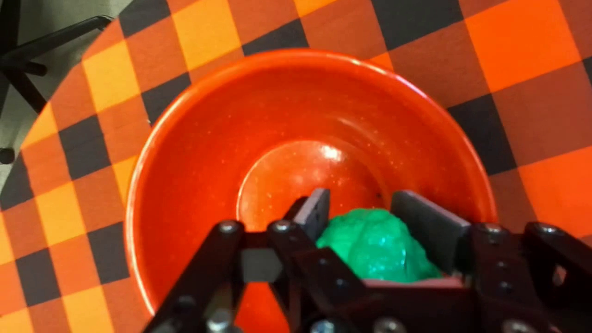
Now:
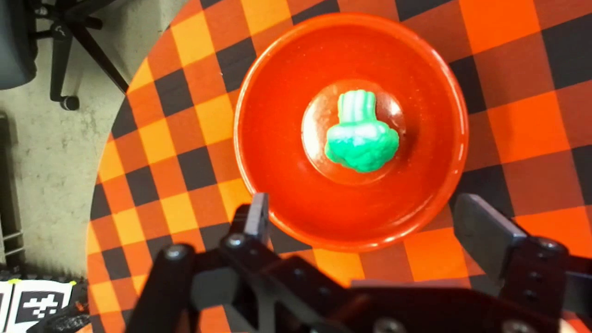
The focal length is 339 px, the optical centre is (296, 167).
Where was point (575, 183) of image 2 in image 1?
out of view
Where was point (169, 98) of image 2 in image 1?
[77, 154]
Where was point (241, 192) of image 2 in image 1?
hidden
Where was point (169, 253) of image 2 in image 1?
on the gripper
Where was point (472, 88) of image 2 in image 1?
[494, 138]
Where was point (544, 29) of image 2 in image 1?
[585, 58]
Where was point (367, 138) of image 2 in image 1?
moved
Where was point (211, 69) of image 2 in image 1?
[134, 115]
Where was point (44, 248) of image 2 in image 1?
out of view
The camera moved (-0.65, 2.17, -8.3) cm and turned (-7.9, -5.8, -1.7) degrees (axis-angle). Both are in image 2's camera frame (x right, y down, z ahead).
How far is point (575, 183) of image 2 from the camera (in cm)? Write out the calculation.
Match in image 1: out of view, so can't triangulate
Depth by eye ≈ 22.7 cm
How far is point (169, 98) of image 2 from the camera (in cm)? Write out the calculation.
Match in image 1: (77, 154)
Lens distortion: small
Without the rotation = (77, 154) rotated by (7.9, 5.8, 1.7) degrees = (121, 103)
Disparity in x = 121 − 169 = -48 px
Pixels from centre = 121 − 296 = -175 px
Depth = (focal length × move right − pixels from centre × move ahead) ÷ disparity = (339 × (-0.65) − (-175) × (-8.3)) ÷ (-48) = (-220.35 − 1452.5) ÷ (-48) = -1672.85 ÷ (-48) = 34.9 cm
